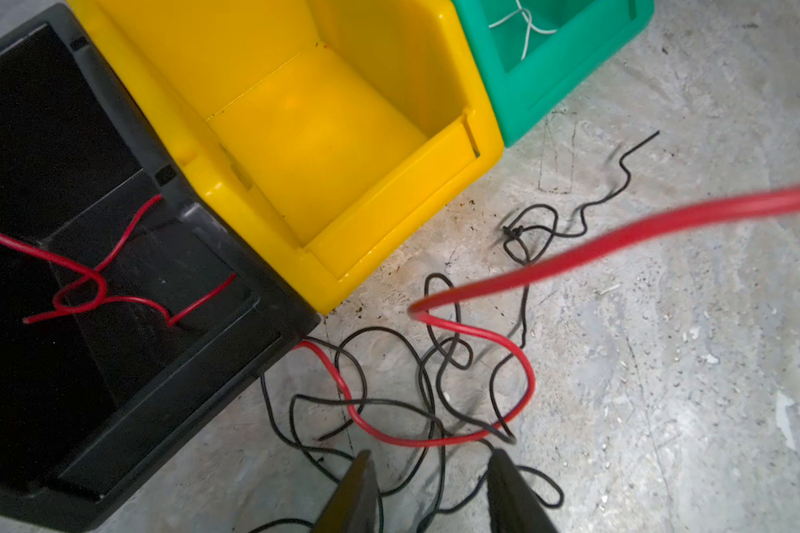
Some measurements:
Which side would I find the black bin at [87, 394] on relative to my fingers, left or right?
Left
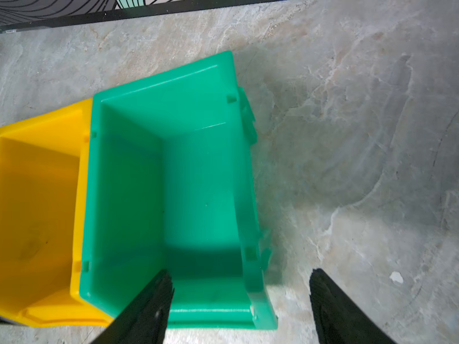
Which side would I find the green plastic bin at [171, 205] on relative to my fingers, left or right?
Left
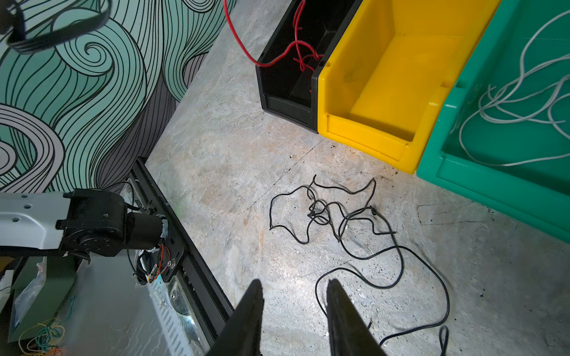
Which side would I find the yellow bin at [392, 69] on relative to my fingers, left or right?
Right
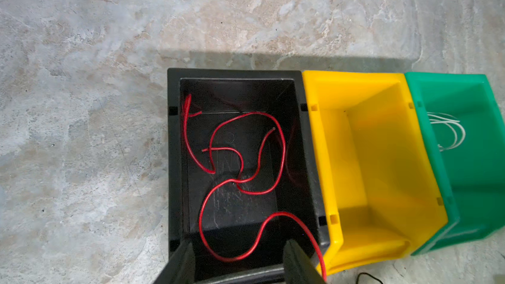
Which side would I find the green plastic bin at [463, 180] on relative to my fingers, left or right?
Right
